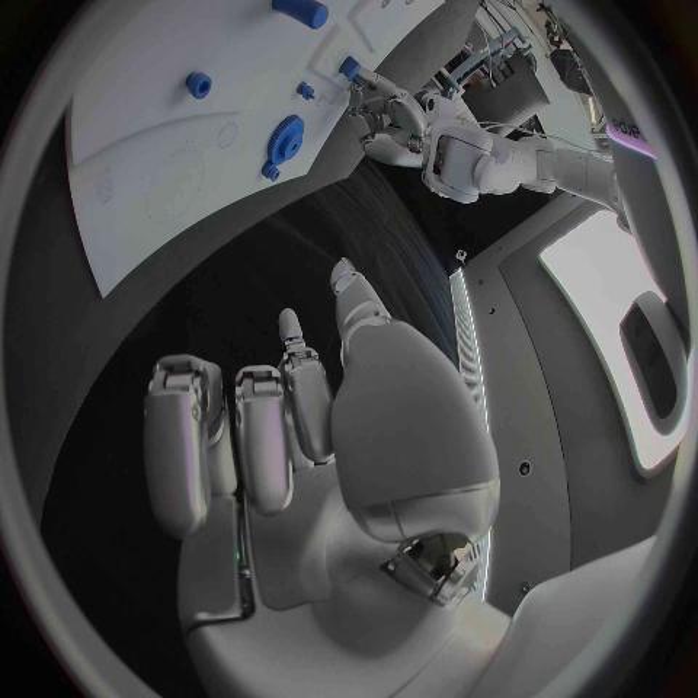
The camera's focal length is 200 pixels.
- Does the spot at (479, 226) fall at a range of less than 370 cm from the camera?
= yes
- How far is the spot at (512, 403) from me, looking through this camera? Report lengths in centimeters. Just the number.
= 132
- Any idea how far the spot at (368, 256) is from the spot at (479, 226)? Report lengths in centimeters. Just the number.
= 218
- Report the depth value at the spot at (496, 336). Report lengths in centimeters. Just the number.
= 171
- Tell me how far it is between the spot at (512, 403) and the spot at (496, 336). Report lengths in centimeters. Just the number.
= 64
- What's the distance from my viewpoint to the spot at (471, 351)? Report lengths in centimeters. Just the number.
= 190
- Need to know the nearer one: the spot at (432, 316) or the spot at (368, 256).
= spot at (368, 256)
